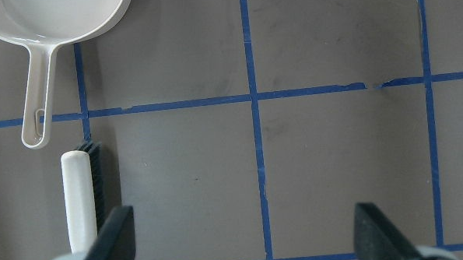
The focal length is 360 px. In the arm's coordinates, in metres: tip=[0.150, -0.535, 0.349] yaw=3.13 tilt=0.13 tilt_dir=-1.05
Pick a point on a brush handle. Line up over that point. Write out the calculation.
Brush handle: pixel (76, 167)
Spot straight below the gripper: (241, 127)
Gap right in the image ≈ -0.217 m
Gap up in the image ≈ -0.044 m
Image right, in the arm's axes = (cos(yaw), sin(yaw)) = (cos(3.13), sin(3.13)) = (-1.000, 0.012)
Image up, in the arm's axes = (-sin(yaw), cos(yaw)) = (-0.012, -1.000)
Move = gap right * image right + gap up * image up = -0.217 * (-1.000, 0.012) + (-0.044) * (-0.012, -1.000) = (0.218, 0.041) m
Goal = tip + move = (0.150, -0.535) + (0.218, 0.041) = (0.368, -0.494) m
Distance to move = sqrt(0.218^2 + 0.041^2) = 0.222 m
Lined up already (within 0.02 m)? 0.222 >= 0.02, so no
